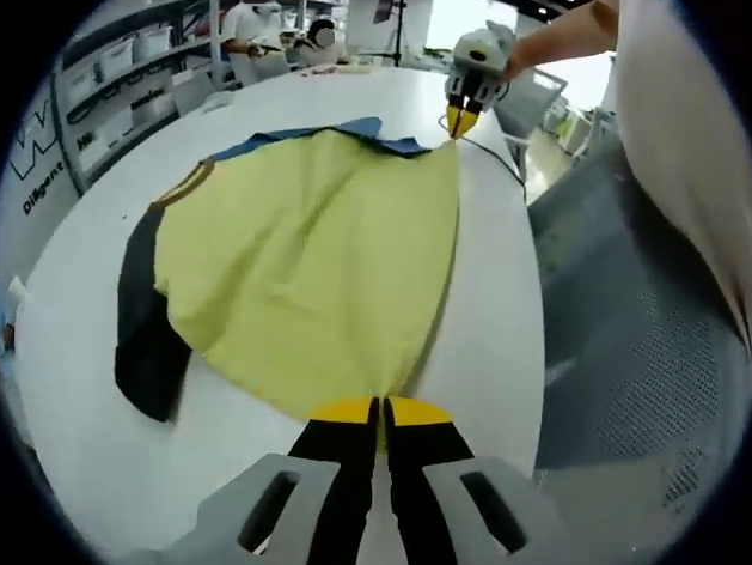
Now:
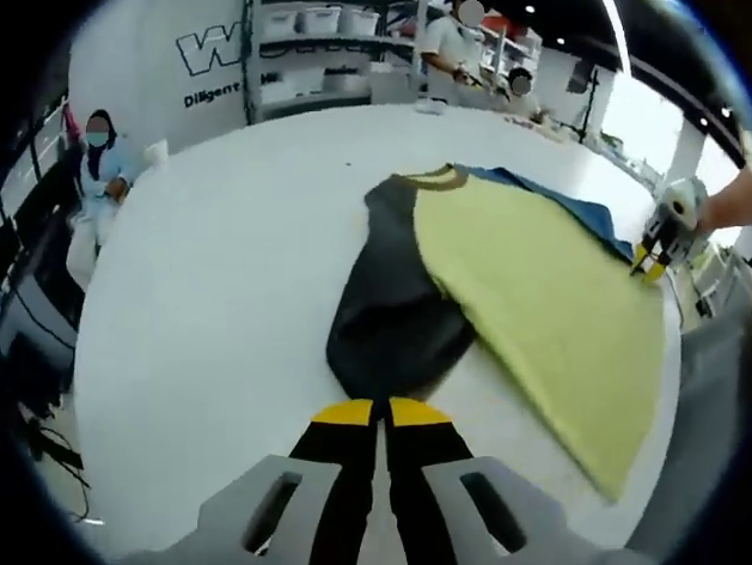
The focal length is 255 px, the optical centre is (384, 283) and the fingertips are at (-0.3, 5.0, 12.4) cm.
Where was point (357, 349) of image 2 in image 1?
[136, 376]
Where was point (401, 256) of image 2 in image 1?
[144, 280]
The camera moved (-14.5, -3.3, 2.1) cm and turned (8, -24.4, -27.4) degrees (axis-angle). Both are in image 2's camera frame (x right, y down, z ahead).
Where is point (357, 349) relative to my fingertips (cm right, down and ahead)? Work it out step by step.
Same point in image 1: (136, 376)
Lens distortion: too large to triangulate
Depth: about 15.2 cm
Right of the camera = (x - centre x) * depth / focal length = (357 - 384) * 15.2 / 255 = -1.6 cm
Down from the camera = (y - centre y) * depth / focal length = (349 - 283) * 15.2 / 255 = 3.9 cm
From the fingertips = (right, down, depth) - fingertips = (-1.6, 3.9, 15.2) - (-0.3, 5.0, 12.4) = (-1.3, -1.1, 2.8) cm
Is that point where the fingertips would close? no
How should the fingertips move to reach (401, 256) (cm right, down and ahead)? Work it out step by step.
Same point in image 1: (144, 280)
Lens distortion: too large to triangulate
Depth: about 22.1 cm
Right of the camera = (x - centre x) * depth / focal length = (401 - 384) * 22.1 / 255 = 1.5 cm
Down from the camera = (y - centre y) * depth / focal length = (256 - 283) * 22.1 / 255 = -2.3 cm
From the fingertips = (right, down, depth) - fingertips = (1.5, -2.3, 22.1) - (-0.3, 5.0, 12.4) = (1.8, -7.3, 9.7) cm
Is that point where the fingertips would close? no
